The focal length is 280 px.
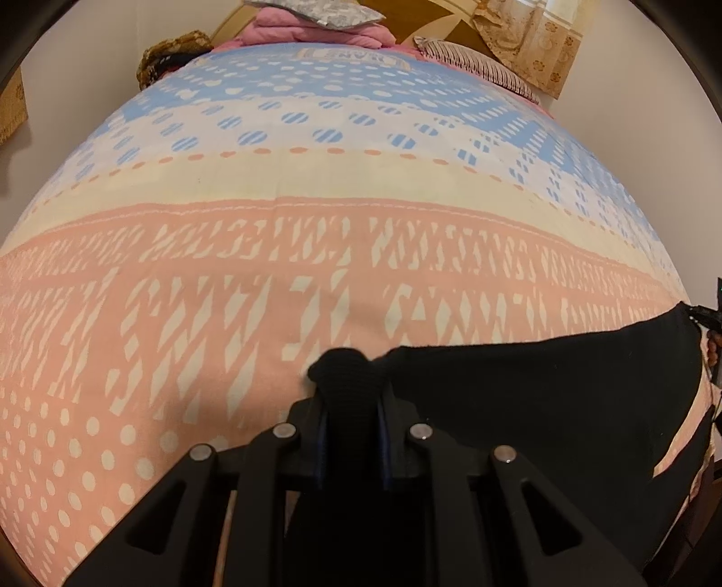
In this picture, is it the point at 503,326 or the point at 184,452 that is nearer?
the point at 184,452

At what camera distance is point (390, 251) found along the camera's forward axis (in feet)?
0.478

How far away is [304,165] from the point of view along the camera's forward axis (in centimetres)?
17.4

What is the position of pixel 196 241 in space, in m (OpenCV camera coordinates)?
(-0.085, -0.036, 0.130)

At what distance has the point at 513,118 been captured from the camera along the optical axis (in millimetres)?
398

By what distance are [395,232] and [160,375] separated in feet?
0.461

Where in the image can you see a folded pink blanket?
[312,32]

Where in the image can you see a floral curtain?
(533, 40)

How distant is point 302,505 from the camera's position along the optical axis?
86mm

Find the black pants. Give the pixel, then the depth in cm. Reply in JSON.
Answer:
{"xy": [563, 384], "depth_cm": 12.8}

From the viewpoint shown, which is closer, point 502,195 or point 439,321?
point 439,321

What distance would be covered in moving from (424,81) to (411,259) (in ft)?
1.618

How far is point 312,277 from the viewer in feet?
0.428

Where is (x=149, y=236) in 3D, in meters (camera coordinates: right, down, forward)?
(-0.120, -0.042, 0.127)

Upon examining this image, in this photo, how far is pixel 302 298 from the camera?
0.124m

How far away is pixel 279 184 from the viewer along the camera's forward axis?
0.526ft

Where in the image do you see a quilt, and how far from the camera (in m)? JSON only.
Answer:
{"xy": [280, 252], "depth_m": 0.135}

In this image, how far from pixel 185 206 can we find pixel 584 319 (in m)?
0.283

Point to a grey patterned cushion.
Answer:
[315, 9]

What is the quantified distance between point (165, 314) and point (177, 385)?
3.5cm

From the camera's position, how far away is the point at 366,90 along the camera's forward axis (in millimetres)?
289
